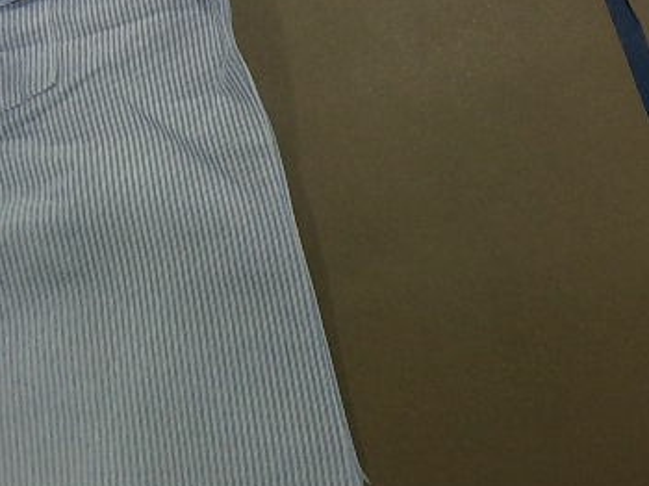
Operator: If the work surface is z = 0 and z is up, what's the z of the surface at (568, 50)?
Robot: It's 0.0 inches up.
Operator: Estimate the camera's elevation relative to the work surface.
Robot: The camera is at 12.2 inches.
